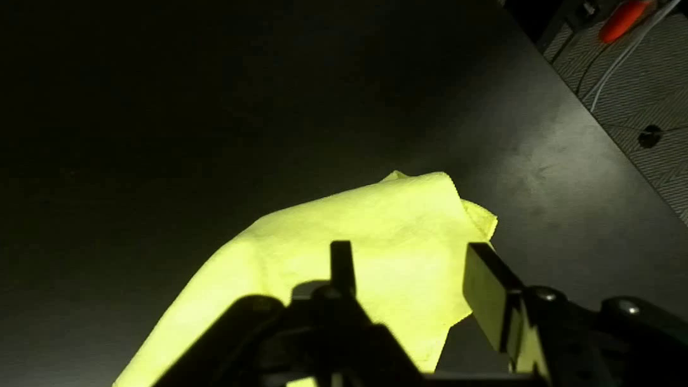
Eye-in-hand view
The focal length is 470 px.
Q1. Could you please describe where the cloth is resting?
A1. The cloth is lying on the dark, smooth tabletop.

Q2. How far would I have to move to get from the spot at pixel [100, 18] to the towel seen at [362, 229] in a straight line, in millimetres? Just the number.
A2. 338

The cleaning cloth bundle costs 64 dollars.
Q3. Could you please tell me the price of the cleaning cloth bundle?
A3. 64 dollars

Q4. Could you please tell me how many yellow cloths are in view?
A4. One yellow cloth

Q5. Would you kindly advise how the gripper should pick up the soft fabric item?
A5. Please pinch a raised fold or edge gently and lift it slowly so that it doesn't slip.

